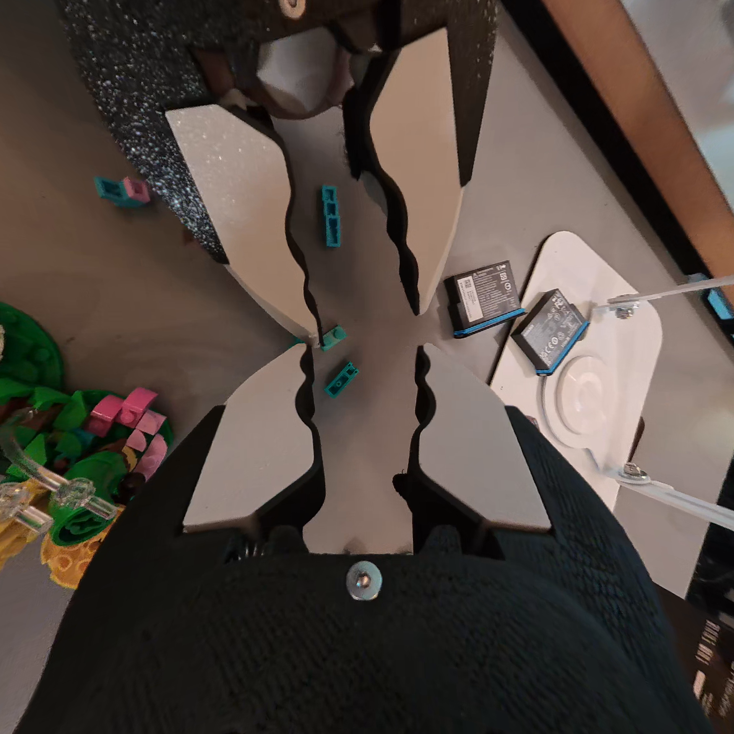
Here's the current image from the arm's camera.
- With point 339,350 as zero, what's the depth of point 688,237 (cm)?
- 10.2 cm
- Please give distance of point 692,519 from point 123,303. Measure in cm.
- 51.6 cm
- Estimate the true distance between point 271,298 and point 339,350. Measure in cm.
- 7.0 cm
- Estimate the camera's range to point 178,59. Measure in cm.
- 7.0 cm
